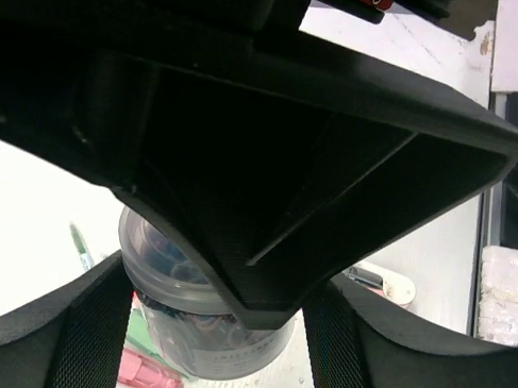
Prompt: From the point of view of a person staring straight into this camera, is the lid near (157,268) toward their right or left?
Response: right

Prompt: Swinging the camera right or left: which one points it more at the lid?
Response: left

